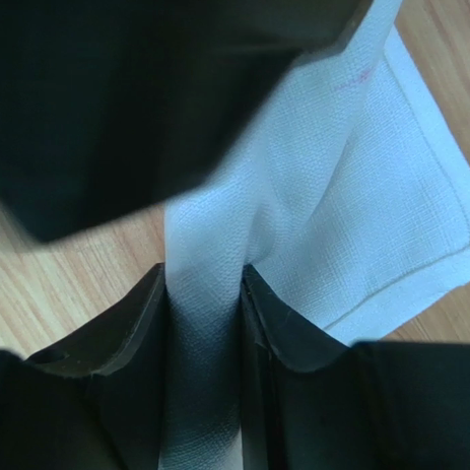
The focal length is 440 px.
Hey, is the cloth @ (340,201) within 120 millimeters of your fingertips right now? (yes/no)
Yes.
